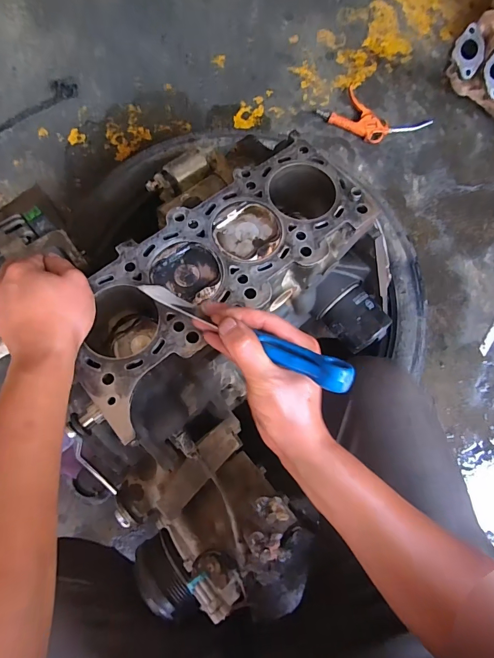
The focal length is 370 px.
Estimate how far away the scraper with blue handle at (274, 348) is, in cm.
31.6
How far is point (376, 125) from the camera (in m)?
0.766
